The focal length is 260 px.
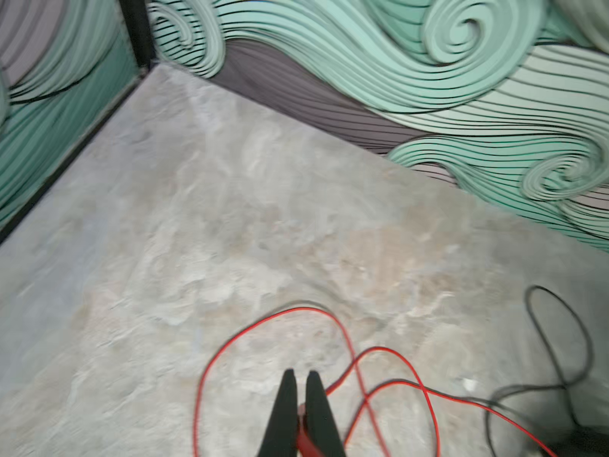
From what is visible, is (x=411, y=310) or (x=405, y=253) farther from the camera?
(x=405, y=253)

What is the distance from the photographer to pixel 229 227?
331 mm

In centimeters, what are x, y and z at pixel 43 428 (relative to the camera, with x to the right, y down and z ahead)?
(-22.4, 16.0, 20.8)

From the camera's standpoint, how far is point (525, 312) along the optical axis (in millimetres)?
409

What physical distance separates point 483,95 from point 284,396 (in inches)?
18.26

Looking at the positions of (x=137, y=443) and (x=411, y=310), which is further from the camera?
(x=411, y=310)

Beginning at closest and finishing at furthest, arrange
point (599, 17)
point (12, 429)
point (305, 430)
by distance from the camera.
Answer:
point (305, 430)
point (12, 429)
point (599, 17)

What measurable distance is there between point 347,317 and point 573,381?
1.171ft

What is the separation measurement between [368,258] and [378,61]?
0.266 m

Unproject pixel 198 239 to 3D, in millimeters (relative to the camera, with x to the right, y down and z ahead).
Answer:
(-132, 13, 314)

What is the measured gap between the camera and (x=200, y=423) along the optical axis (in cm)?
23.9

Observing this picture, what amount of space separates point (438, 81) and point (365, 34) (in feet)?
0.407

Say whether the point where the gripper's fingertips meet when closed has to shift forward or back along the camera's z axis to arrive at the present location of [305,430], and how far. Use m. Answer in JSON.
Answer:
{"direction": "back", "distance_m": 0.026}

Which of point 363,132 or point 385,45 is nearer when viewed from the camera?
point 385,45

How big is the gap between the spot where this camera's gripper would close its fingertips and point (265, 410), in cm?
20.9

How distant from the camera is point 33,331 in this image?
233 mm

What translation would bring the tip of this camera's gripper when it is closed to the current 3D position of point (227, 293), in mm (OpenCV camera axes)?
(-87, 18, 203)

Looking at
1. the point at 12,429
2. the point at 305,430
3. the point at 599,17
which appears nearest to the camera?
the point at 305,430

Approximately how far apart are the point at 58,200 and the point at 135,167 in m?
0.088

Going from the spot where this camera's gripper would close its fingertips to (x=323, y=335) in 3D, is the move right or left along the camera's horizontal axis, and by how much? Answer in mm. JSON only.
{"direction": "right", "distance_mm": 26}

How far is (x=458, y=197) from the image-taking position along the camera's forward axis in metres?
0.479

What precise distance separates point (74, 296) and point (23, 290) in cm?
4.5

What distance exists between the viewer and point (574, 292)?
1.503 ft

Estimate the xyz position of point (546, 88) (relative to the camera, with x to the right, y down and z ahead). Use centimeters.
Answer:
(32.5, -17.6, 35.9)

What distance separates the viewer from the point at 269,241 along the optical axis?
1.111 feet

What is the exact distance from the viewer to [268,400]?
0.860 ft

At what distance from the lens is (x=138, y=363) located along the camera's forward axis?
24.5 centimetres
